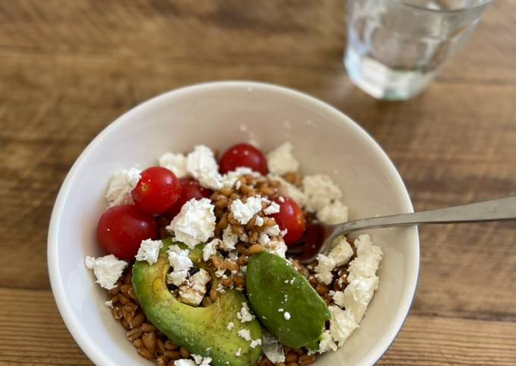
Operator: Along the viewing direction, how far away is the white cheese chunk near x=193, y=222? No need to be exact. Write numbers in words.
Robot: Sixteen inches
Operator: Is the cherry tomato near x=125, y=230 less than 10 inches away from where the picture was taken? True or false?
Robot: False
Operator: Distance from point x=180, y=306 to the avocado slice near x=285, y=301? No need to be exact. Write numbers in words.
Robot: Two inches
